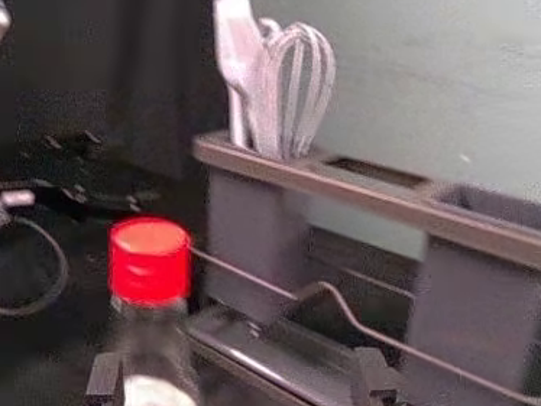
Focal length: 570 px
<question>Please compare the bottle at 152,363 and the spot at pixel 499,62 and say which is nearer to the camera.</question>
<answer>the bottle at 152,363</answer>
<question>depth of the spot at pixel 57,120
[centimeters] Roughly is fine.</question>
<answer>approximately 90 centimeters</answer>
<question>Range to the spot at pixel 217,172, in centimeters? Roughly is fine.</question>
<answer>approximately 39 centimeters</answer>
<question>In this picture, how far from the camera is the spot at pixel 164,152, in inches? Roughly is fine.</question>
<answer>approximately 41 inches</answer>
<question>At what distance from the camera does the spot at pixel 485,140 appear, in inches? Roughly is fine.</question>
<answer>approximately 34 inches</answer>
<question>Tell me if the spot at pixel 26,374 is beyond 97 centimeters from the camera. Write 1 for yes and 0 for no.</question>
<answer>0</answer>
